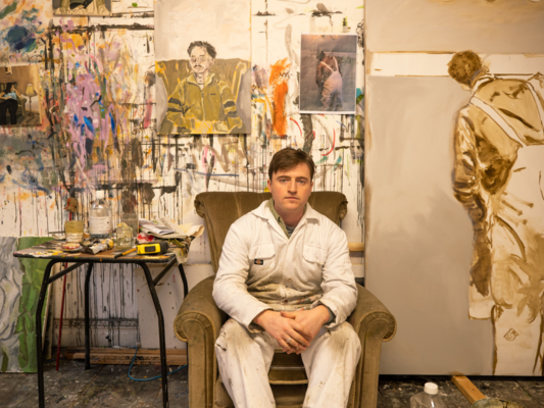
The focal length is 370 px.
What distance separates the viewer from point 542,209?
2088 millimetres

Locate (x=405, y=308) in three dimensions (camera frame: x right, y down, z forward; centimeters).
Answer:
(75, 59, 210)

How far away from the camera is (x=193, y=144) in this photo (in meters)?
2.25

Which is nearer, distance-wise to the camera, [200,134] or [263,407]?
[263,407]

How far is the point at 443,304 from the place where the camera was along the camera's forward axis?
209 centimetres

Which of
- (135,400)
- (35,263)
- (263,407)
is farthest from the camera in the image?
(35,263)

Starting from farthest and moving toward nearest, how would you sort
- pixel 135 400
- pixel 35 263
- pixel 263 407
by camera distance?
pixel 35 263 > pixel 135 400 > pixel 263 407

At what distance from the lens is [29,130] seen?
2262mm

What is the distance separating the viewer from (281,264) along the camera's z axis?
1662 mm

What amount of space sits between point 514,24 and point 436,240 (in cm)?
125

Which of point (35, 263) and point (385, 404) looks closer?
point (385, 404)

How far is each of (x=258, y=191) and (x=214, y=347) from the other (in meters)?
1.08

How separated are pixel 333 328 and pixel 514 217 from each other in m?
1.35

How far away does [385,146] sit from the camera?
2.10m

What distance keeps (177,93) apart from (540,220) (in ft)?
7.20

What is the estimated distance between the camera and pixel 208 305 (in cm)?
150

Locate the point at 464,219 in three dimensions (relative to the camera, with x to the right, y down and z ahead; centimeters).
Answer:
(108, 9, 209)

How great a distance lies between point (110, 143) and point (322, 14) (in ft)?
4.85

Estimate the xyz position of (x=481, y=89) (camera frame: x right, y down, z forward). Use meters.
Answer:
(1.15, -0.63, 2.06)

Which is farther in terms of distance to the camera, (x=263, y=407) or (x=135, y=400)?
(x=135, y=400)

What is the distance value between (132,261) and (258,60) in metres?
1.35

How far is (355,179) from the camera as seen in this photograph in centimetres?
227

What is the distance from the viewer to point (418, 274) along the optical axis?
6.88 ft
